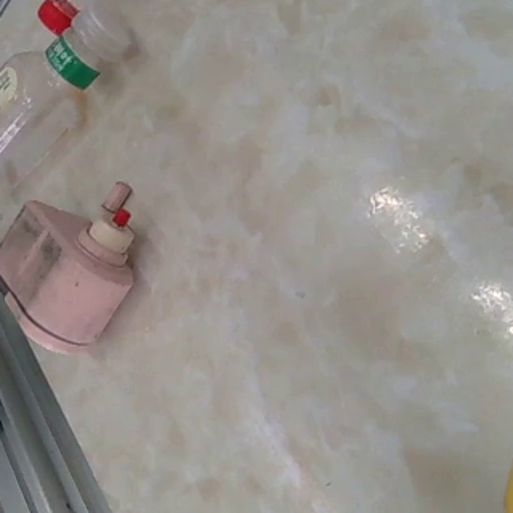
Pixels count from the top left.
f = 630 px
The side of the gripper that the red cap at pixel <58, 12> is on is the left.
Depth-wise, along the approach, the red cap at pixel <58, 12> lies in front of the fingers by 43.0 centimetres.
